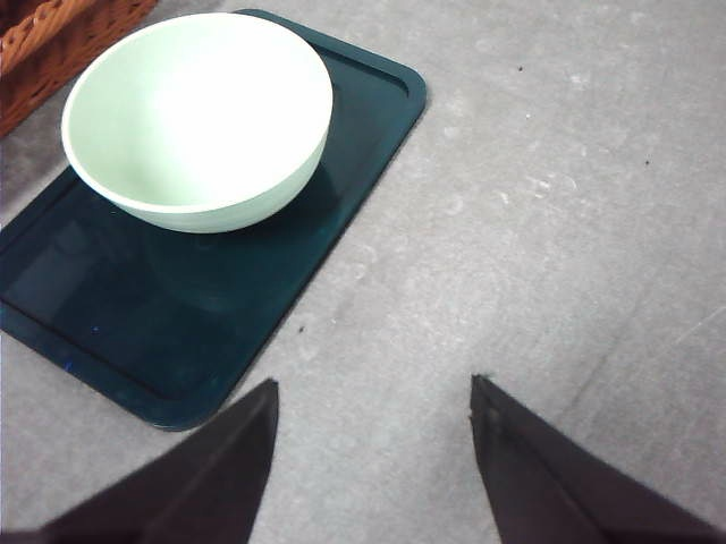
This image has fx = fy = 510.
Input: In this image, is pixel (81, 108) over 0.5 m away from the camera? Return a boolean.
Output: false
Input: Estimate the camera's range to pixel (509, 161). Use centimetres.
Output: 32.4 cm
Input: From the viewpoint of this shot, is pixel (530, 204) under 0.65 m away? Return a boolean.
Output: true
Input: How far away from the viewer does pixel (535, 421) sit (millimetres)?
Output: 101 mm
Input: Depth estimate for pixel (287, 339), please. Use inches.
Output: 10.6 in
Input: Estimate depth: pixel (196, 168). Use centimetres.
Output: 30.8 cm
